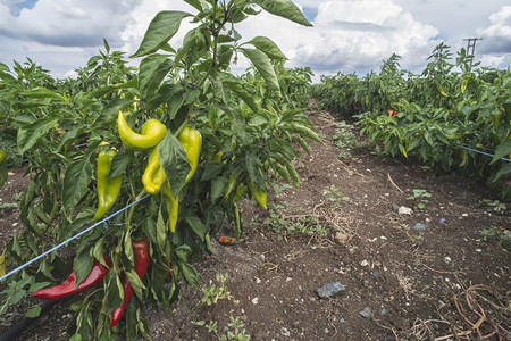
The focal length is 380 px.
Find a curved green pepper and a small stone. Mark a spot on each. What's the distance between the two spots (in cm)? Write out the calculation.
Curved green pepper: at (107, 183), depth: about 67.2 cm
Small stone: at (331, 290), depth: about 99.4 cm
Gap across the image: about 54.6 cm
Depth gap = 99.4 - 67.2 = 32.2 cm
Total distance = sqrt(gap across the image^2 + depth gap^2) = sqrt(54.6^2 + 32.2^2) = 63.4 cm
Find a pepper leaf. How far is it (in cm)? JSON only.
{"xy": [174, 161], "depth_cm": 56.2}
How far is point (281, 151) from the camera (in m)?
0.826
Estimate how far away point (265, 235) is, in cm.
123.2
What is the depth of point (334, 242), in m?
1.194
